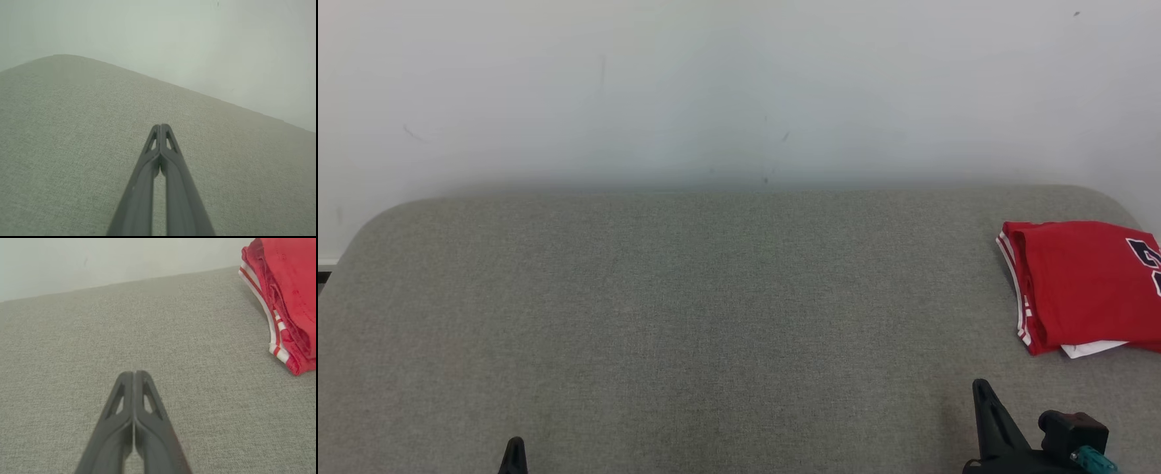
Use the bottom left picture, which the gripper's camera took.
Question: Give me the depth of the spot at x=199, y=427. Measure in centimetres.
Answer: Roughly 19.3 cm.

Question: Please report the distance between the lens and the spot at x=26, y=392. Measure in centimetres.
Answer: It's 23.3 cm away.

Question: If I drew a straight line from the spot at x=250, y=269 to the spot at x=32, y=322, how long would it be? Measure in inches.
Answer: Estimated: 10.6 in.

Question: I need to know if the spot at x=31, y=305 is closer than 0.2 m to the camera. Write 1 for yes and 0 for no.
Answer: 0

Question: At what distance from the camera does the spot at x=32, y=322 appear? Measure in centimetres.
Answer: Depth: 34.1 cm.

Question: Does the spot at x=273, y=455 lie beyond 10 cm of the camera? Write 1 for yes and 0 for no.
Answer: 1

